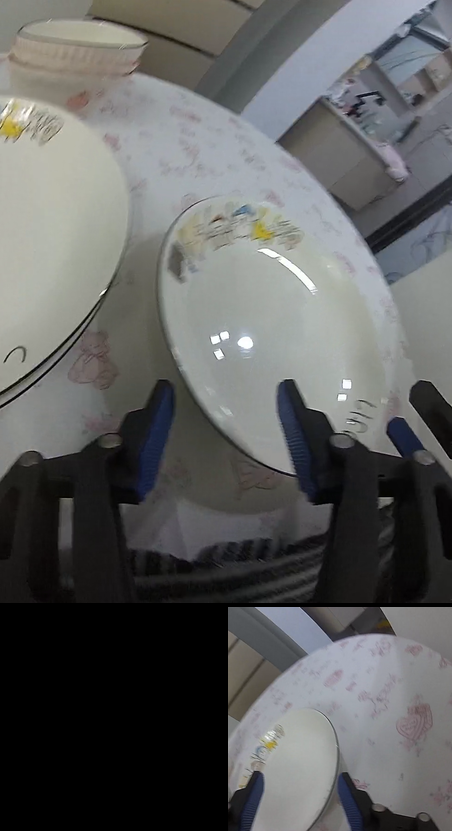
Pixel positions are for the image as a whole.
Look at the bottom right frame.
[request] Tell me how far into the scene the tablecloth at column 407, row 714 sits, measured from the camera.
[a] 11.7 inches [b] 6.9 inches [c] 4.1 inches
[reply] [b]
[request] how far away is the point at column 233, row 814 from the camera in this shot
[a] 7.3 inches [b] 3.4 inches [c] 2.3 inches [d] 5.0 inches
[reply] [c]
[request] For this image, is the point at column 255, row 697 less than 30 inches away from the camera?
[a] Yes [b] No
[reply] [b]
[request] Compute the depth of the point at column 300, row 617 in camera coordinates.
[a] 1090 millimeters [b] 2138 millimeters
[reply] [a]
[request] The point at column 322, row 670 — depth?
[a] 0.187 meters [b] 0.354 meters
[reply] [b]
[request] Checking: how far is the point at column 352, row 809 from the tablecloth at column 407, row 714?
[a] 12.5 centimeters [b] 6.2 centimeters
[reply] [a]
